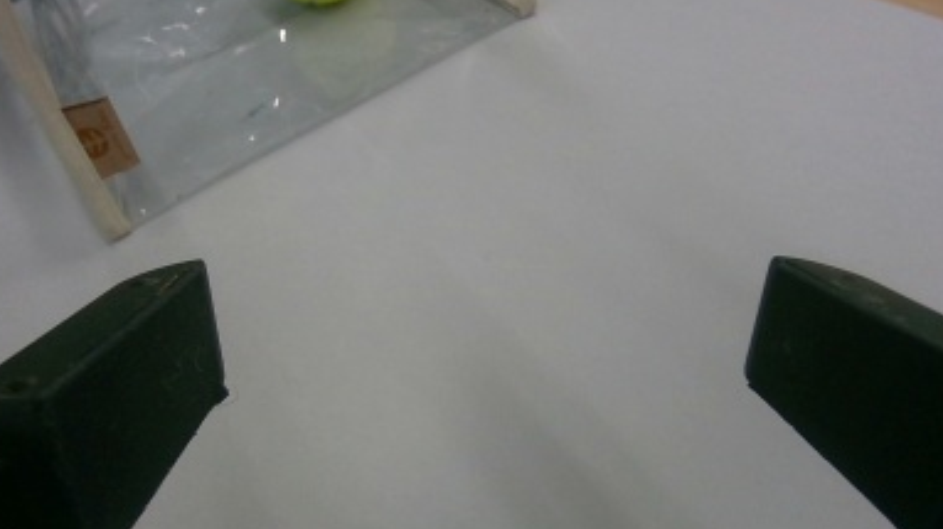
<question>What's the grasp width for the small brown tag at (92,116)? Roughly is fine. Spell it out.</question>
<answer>Two centimetres</answer>
